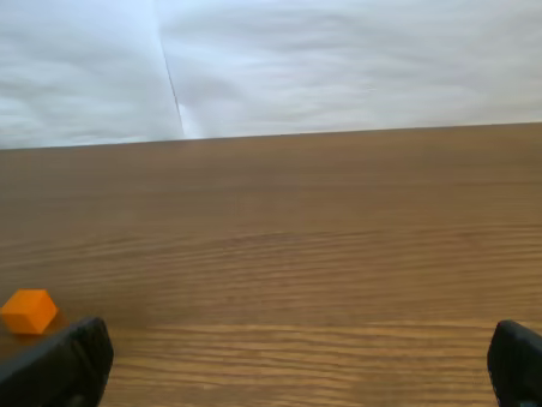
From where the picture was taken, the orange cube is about 32.2 centimeters away.
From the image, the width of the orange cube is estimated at 4.2 centimeters.
